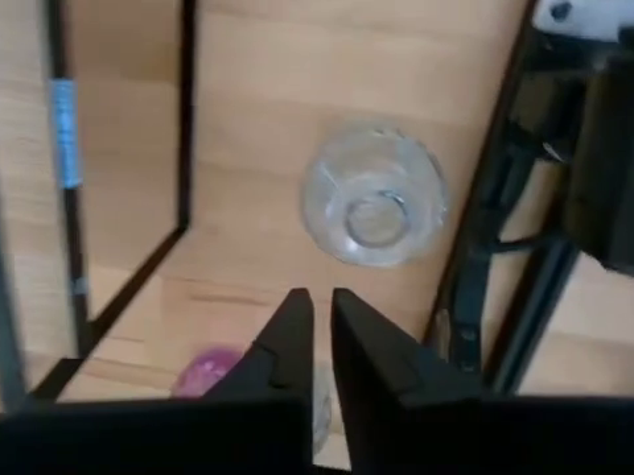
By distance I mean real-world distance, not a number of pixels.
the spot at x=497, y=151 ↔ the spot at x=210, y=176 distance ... 0.183 m
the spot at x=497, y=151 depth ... 0.261 m
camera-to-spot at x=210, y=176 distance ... 0.291 m
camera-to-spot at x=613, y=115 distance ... 0.146 m
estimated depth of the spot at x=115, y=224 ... 0.311 m
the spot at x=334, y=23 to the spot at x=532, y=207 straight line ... 0.170 m
